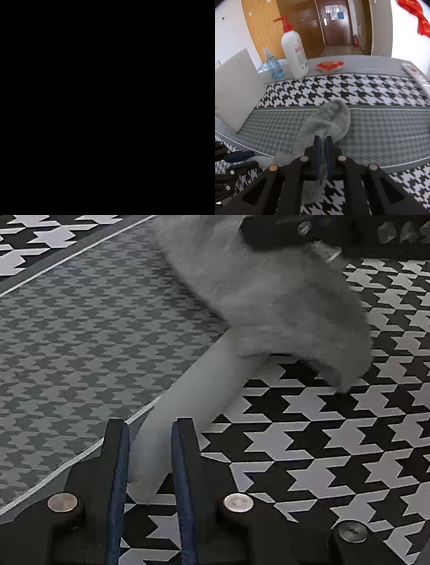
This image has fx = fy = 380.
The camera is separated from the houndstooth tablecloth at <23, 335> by 16 cm.
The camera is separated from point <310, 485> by 14 cm.
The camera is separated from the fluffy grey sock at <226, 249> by 17 cm.
